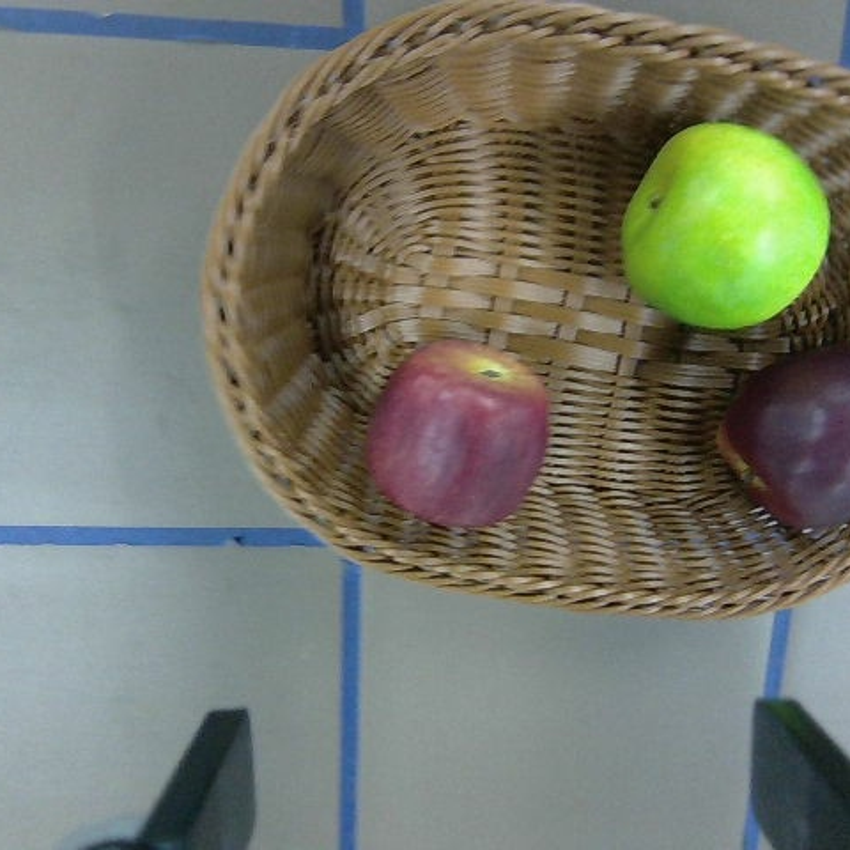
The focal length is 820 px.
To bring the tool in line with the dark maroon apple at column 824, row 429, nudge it right.
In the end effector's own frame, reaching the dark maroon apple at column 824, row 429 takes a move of 15.8 cm to the right, 3.3 cm up and 20.6 cm forward.
